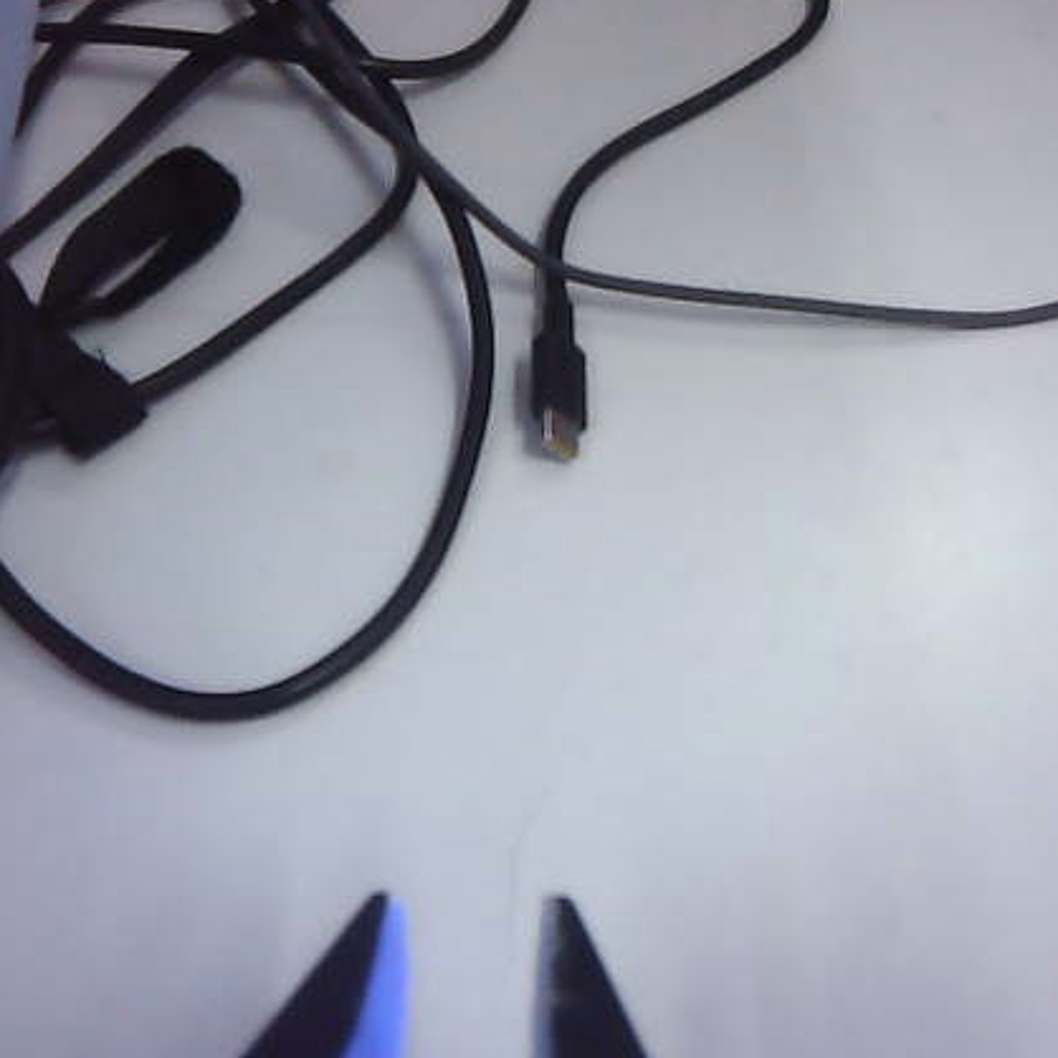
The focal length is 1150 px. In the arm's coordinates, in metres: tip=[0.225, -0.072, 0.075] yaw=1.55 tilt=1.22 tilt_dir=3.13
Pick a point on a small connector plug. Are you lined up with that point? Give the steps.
Small connector plug: at (555, 408)
Spot straight below the gripper: below the picture
Gap right in the picture ≈ 0.003 m
Gap up in the picture ≈ 0.098 m
Picture right, in the arm's axes = (cos(yaw), sin(yaw)) = (cos(1.55), sin(1.55)) = (0.021, 1.000)
Picture up, in the arm's axes = (-sin(yaw), cos(yaw)) = (-1.000, 0.021)
Move = gap right × picture right + gap up × picture up = 0.003 × (0.021, 1.000) + 0.098 × (-1.000, 0.021) = (-0.098, 0.005) m
New position = tip + move = (0.225, -0.072) + (-0.098, 0.005) = (0.127, -0.067) m
Length of the move = √((-0.098)² + 0.005²) = 0.098 m
Lined up (within 0.02 m)? 0.098 ≥ 0.02, so no
